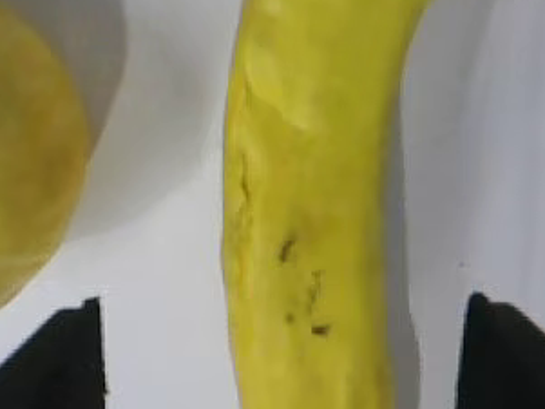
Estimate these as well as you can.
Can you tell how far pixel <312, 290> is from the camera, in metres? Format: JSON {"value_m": 0.161}
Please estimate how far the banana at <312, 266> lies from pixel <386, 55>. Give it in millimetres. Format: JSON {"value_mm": 40}
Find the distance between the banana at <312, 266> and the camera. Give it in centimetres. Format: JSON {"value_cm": 15.9}
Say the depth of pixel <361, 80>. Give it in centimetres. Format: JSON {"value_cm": 15.1}
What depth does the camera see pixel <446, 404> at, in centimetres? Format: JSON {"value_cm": 20.4}
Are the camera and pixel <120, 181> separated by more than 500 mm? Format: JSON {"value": false}
